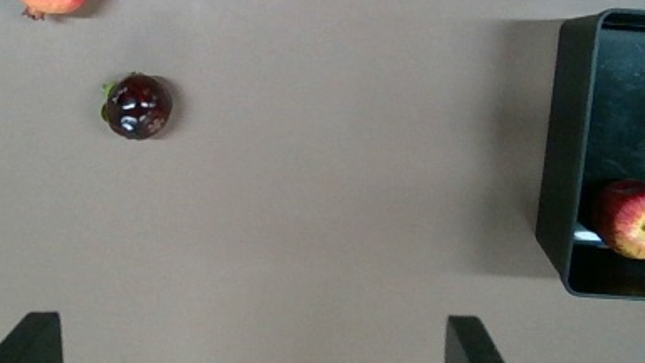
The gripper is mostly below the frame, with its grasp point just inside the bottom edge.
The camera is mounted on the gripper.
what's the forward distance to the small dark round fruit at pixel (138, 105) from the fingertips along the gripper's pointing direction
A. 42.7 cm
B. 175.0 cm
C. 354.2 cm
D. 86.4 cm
A.
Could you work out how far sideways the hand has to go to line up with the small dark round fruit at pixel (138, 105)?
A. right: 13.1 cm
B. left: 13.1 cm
B.
